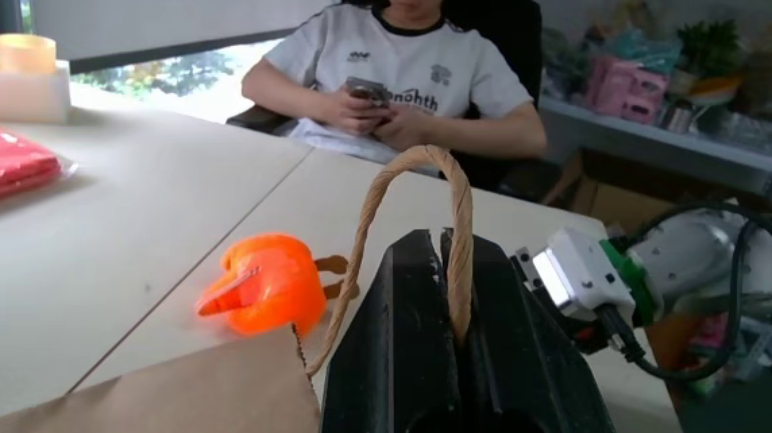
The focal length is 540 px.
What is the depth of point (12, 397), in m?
0.300
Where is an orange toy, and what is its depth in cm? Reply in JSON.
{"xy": [267, 282], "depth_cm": 38.0}
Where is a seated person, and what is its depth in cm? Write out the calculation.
Position in the image: (408, 50)
Opposite edges: (252, 101), (458, 25)
Size in pixels = sqrt((458 - 252)**2 + (101 - 25)**2) = 220 px
Physical size ~ 47.3 cm
Depth = focal length * physical size / size in pixels = 540 * 47.3 / 220 = 116.1 cm
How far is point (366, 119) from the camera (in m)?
1.006
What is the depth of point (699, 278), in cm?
32.8
